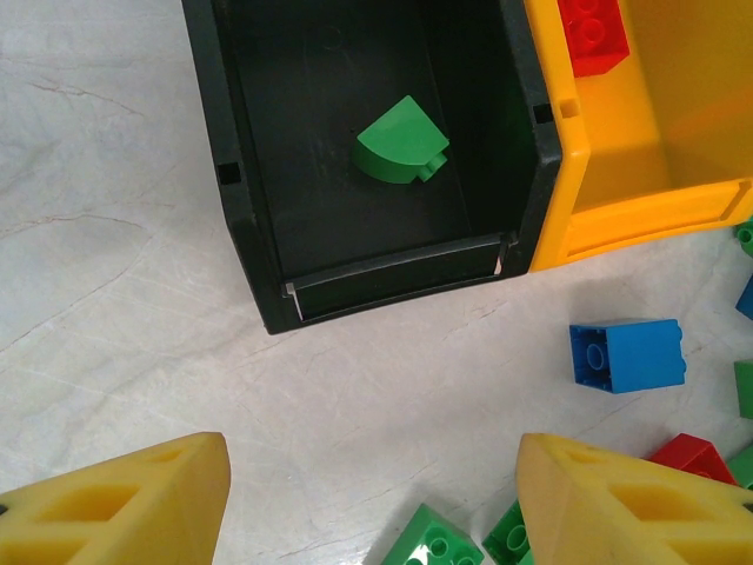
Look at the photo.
(1) How much do the fingers need to go left or right to get in line with the black rectangular plastic bin at [235, 175]?
(1) 4.4cm left
(2) 4.4cm right
Solution: (1)
(2) how far is the red long brick at [593, 31] off the gripper centerline, left or right?
(1) 11.4cm right
(2) 11.4cm left
Solution: (1)
(3) Would the gripper still be short of the red long brick at [593, 31] after advancing 8cm in the direction it points?
(1) No
(2) Yes
Solution: (2)
(4) How much distance separates the camera from the orange plastic bin at [659, 200]?
(1) 38.8cm
(2) 20.5cm
(3) 73.4cm
Solution: (2)
(5) Tell me whether the black rectangular plastic bin at [235, 175] is above or below the gripper axis in the wrist view, and how far.
(1) 3.8cm down
(2) 3.8cm up
Solution: (2)
(6) Along the approach direction, how far must the gripper still advance to reach the black rectangular plastic bin at [235, 175]?
(1) 18.2cm
(2) 27.1cm
(3) 8.2cm
(4) 12.2cm
Solution: (3)
(7) How far laterally do the gripper fingers have to travel to be aligned with the orange plastic bin at [659, 200]?
(1) 13.0cm left
(2) 13.0cm right
Solution: (2)
